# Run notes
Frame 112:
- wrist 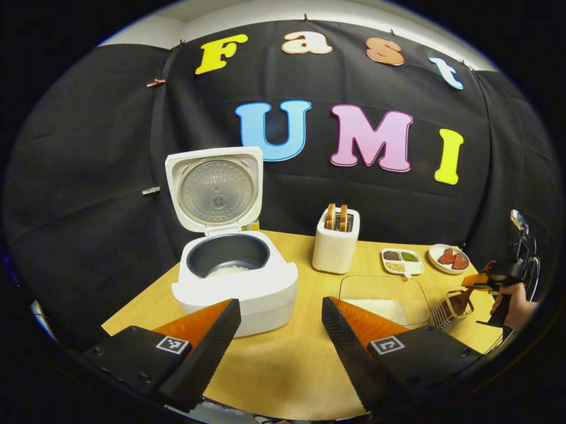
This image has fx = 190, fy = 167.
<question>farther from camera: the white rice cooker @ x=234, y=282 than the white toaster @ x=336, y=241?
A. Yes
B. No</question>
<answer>B</answer>
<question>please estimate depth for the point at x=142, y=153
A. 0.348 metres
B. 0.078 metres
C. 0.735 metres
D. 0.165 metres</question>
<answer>C</answer>
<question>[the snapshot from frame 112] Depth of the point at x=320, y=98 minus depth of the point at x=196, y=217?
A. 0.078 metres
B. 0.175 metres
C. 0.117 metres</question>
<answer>B</answer>
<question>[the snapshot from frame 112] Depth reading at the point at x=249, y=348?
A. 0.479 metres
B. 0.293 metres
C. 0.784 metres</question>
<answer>B</answer>
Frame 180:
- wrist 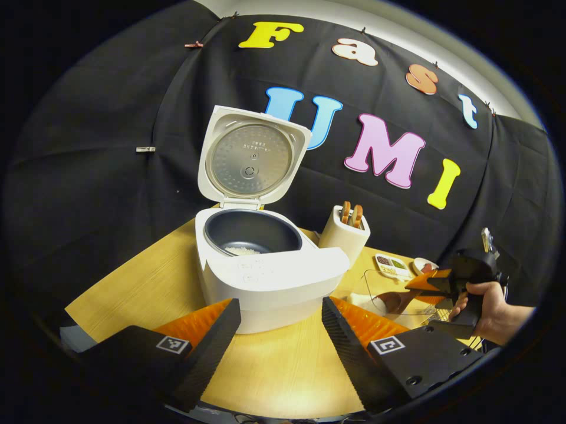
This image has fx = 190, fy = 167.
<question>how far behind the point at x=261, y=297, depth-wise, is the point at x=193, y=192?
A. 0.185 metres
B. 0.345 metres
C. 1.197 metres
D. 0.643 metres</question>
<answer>D</answer>
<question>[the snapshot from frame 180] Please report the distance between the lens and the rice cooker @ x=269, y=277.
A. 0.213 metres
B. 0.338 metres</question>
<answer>A</answer>
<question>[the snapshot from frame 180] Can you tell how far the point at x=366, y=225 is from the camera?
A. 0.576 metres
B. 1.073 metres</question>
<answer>A</answer>
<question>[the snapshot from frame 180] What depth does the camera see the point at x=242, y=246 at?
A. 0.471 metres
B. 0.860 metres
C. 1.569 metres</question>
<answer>A</answer>
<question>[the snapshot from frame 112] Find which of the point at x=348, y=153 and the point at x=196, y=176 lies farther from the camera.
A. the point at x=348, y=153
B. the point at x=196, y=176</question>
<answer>A</answer>
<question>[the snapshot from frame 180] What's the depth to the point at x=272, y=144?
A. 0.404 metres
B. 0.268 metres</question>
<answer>A</answer>
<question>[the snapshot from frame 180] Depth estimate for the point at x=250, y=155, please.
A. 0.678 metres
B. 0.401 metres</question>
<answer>B</answer>
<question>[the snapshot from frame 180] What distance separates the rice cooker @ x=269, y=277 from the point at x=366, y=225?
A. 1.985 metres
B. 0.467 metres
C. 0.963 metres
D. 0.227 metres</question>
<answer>B</answer>
